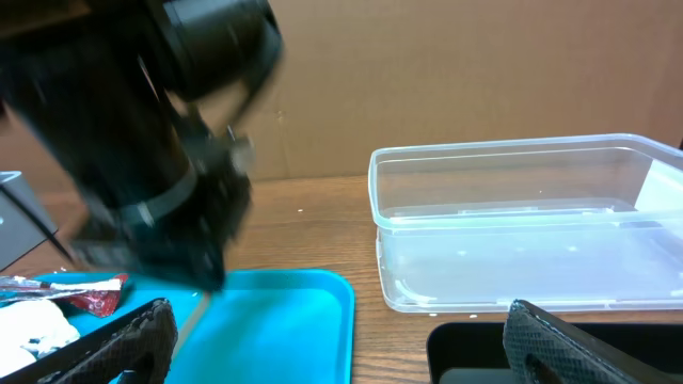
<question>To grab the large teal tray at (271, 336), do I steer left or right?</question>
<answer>Left</answer>
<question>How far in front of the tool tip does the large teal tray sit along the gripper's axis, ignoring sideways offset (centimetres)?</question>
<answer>16.5 cm</answer>
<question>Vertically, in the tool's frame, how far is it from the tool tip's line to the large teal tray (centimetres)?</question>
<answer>Down 18.7 cm</answer>
